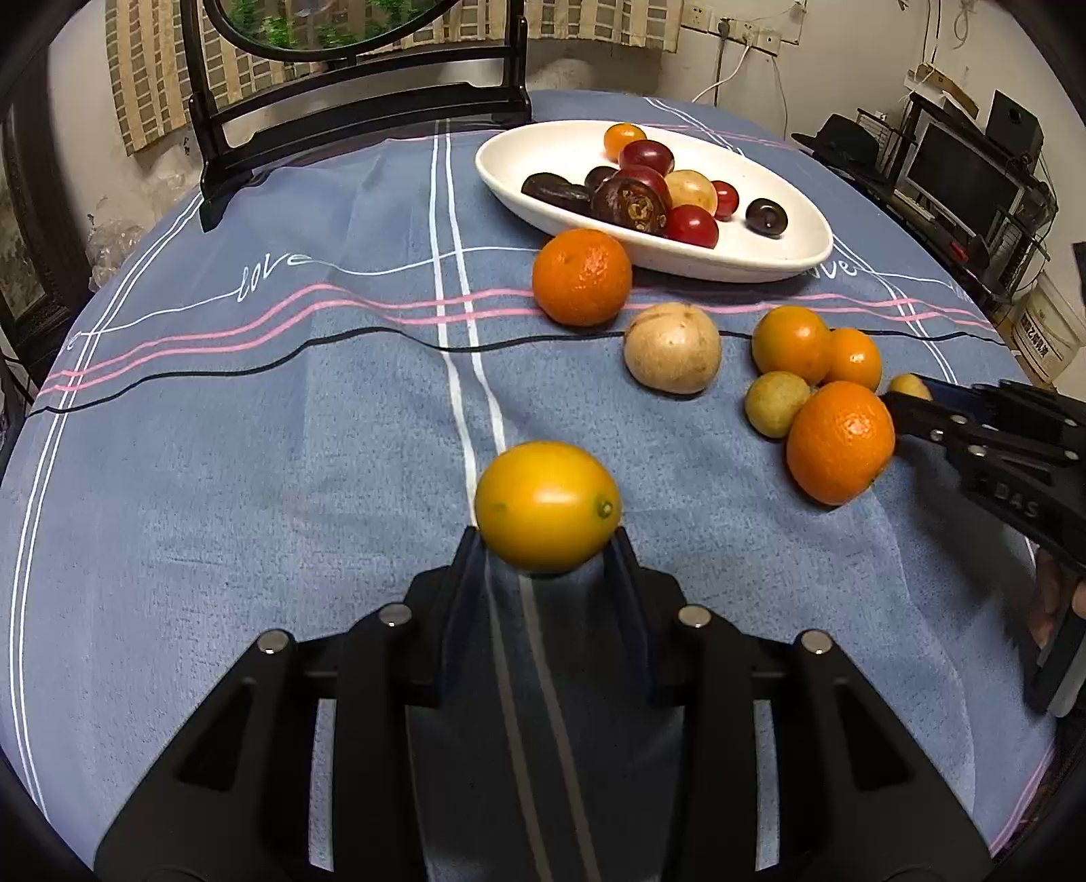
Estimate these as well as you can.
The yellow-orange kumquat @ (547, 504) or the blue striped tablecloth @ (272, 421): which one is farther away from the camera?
blue striped tablecloth

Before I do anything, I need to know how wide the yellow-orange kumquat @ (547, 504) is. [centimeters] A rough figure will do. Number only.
4

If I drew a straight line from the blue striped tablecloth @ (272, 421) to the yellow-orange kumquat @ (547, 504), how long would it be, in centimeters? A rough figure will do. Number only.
13

